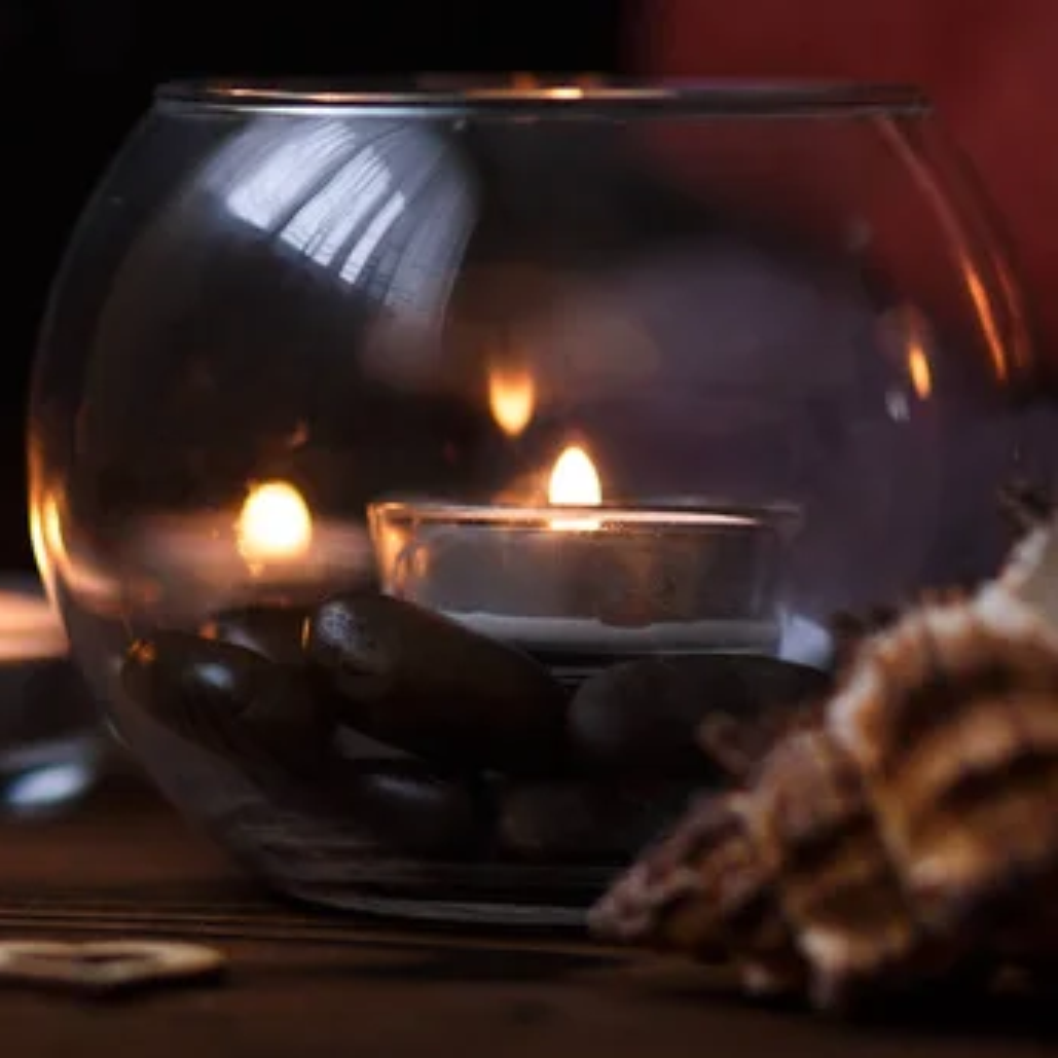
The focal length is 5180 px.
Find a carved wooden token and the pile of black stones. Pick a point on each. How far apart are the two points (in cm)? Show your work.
Carved wooden token: at (84, 963), depth ≈ 52.4 cm
Pile of black stones: at (454, 729), depth ≈ 53.6 cm
Difference across the image ≈ 4.5 cm
Depth difference = 53.6 − 52.4 = 1.2 cm
Total distance = √(difference across the image² + depth difference²) = √(4.5² + 1.2²) = 4.7 cm
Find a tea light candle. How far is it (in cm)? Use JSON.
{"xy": [590, 569], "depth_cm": 54.8}
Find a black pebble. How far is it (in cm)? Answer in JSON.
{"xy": [436, 686], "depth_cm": 53.4}
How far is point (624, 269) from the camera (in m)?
0.55
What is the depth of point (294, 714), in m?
0.55
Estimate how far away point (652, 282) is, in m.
0.55
